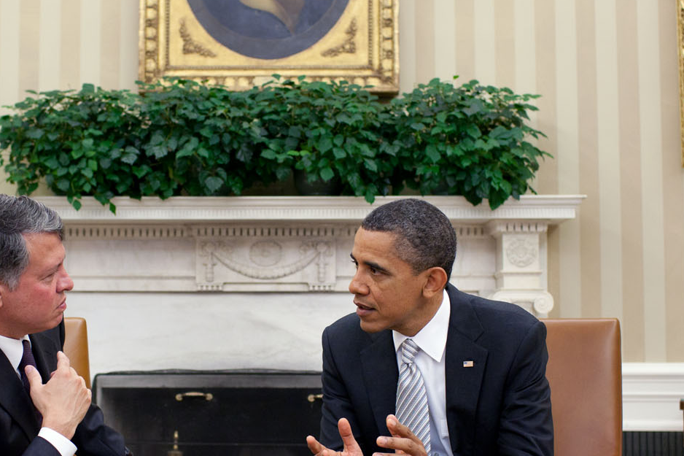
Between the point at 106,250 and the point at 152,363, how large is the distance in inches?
20.1

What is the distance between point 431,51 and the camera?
4.75 metres

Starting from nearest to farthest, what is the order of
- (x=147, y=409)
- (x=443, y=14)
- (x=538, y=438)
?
(x=538, y=438)
(x=147, y=409)
(x=443, y=14)

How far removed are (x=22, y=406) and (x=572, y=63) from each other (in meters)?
3.26

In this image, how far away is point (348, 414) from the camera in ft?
8.28

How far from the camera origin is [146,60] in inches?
180

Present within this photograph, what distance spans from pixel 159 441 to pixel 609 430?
1870mm

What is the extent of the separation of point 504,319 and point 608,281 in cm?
224

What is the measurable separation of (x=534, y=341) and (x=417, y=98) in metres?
1.97

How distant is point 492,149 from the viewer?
13.8 ft

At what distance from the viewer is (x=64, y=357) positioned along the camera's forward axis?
2.15 m

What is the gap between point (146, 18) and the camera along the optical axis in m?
4.62

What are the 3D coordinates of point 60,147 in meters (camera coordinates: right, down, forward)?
(-1.12, -0.32, 4.14)

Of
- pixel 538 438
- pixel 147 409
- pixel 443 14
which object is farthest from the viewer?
pixel 443 14

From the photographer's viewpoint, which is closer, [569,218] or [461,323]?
[461,323]

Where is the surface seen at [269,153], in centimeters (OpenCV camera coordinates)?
(-28, -29, 411)

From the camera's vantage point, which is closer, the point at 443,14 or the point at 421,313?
the point at 421,313

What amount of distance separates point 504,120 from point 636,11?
93 centimetres

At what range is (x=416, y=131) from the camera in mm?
4196

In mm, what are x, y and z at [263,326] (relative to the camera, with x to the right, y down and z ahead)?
(-327, 410, 4367)

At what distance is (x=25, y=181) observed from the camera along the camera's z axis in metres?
4.18

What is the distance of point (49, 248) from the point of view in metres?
2.15
